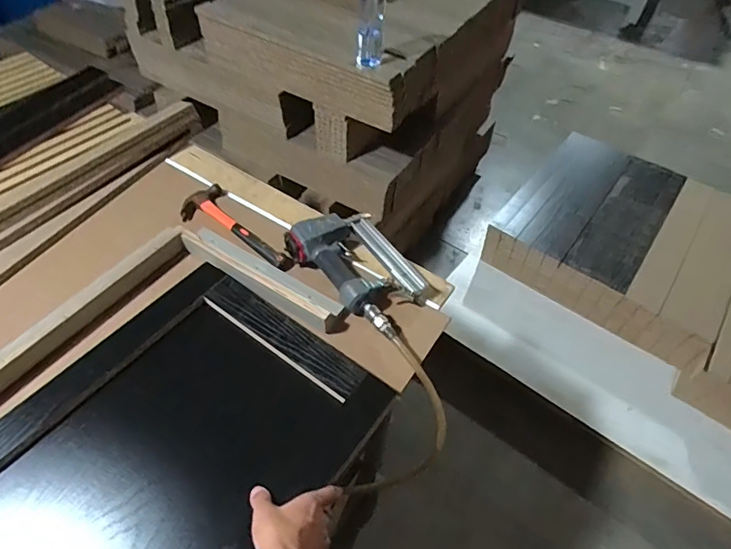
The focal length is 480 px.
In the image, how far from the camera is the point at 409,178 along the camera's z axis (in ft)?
4.972

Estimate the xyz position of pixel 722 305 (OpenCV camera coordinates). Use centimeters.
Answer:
(114.5, 9.9, 153.0)

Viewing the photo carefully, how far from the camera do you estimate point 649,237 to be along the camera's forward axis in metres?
1.701

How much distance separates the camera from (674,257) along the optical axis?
1.645m

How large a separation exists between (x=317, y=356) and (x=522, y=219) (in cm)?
124.1

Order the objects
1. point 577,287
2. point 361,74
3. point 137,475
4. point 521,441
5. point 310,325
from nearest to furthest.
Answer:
point 137,475, point 310,325, point 361,74, point 521,441, point 577,287

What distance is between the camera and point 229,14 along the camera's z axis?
1413mm

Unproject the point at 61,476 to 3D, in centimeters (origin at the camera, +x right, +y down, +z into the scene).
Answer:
(-39.1, 26.0, 61.6)

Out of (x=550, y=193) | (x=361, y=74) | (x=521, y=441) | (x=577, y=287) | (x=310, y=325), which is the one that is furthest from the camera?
(x=550, y=193)

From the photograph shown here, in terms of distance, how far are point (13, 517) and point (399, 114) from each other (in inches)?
44.06

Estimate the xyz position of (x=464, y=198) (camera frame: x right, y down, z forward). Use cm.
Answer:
(46.3, -35.4, 224.0)

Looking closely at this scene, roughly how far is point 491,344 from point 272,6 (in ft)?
4.079

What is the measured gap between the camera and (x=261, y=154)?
5.309 ft

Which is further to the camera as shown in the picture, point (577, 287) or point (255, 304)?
point (577, 287)

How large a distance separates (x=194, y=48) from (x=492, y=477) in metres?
1.572

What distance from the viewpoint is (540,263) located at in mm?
1667

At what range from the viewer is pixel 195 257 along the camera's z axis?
84.7cm

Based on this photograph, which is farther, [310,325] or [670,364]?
[670,364]

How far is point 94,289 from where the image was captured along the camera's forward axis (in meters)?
0.777

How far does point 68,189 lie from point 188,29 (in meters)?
0.789

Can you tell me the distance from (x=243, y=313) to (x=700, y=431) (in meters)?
1.396

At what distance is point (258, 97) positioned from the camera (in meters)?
1.470

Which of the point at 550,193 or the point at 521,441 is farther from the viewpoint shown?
the point at 550,193
